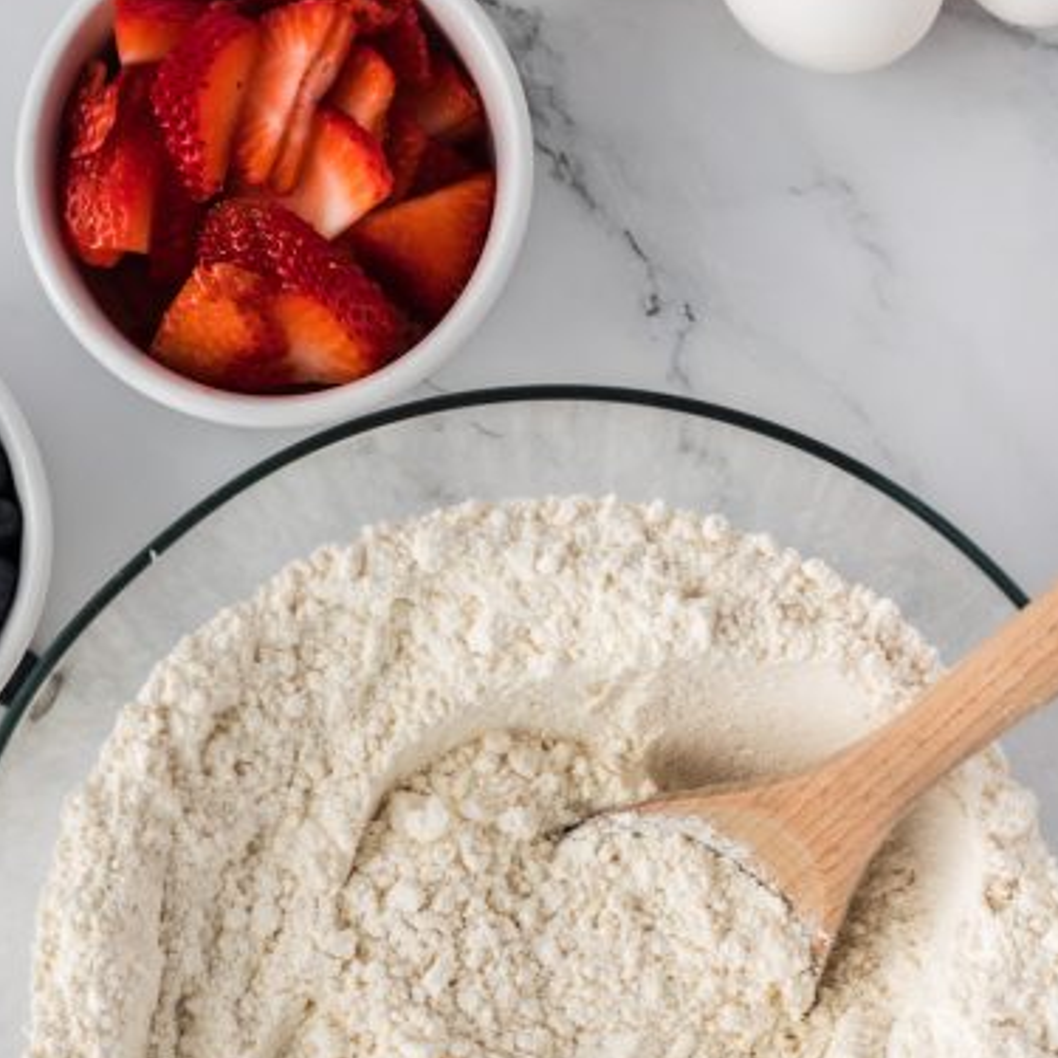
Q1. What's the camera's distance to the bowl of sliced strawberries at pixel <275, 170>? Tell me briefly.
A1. From the lens, the bowl of sliced strawberries at pixel <275, 170> is about 727 mm away.

